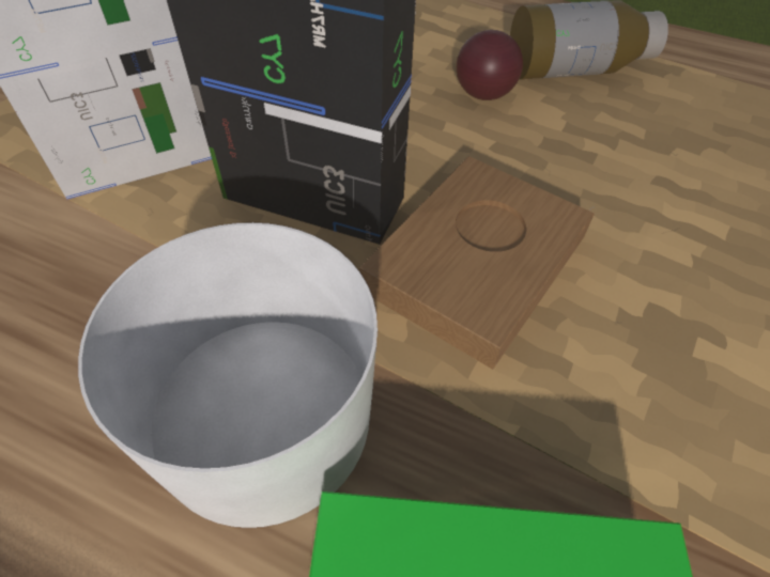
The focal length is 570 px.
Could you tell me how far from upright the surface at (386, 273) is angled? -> roughly 90 degrees
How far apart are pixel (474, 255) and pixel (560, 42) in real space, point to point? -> roughly 18.3 cm
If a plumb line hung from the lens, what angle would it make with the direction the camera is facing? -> roughly 37 degrees
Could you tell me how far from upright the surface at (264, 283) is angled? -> roughly 3 degrees
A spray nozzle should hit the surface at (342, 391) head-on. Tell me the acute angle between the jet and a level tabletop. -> roughly 90 degrees
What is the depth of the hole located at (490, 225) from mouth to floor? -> roughly 0.4 cm
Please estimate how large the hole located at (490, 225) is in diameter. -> roughly 3.6 cm
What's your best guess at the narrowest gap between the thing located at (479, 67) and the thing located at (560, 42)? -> roughly 0.6 cm
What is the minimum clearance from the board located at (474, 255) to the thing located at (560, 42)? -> roughly 10.1 cm
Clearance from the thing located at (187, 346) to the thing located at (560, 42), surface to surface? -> roughly 23.3 cm
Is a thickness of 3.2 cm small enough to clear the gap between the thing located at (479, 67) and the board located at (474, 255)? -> yes
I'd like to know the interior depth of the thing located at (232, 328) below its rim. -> roughly 6.2 cm
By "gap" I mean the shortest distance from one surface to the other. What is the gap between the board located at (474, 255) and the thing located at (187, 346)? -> roughly 3.2 cm
